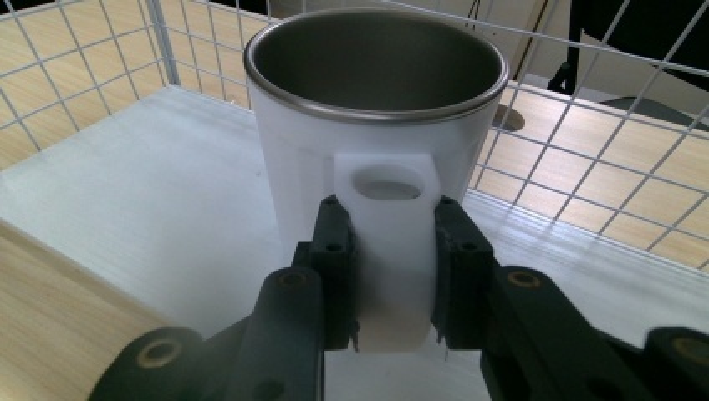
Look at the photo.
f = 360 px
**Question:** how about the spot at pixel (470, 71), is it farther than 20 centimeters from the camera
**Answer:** No.

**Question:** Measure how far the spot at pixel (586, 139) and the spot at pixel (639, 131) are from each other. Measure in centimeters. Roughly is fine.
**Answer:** 6 centimeters.

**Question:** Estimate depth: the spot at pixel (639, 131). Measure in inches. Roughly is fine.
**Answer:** 13 inches.

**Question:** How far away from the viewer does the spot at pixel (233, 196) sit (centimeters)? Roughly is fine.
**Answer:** 21 centimeters.

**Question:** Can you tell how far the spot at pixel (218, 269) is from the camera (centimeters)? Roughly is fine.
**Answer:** 18 centimeters.

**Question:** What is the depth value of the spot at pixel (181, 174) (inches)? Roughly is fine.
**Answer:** 9 inches.

